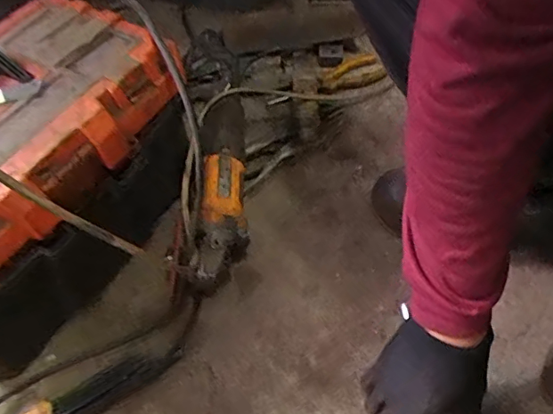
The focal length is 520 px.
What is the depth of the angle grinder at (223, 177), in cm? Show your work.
Endpoints: (223, 98), (220, 279)
Real span: about 22.9 cm
Span in pixels = sqrt((223 - 220)^2 + (279 - 98)^2) = 181 px
Depth = focal length * real span / span in pixels = 520 * 22.9 / 181 = 65.8 cm
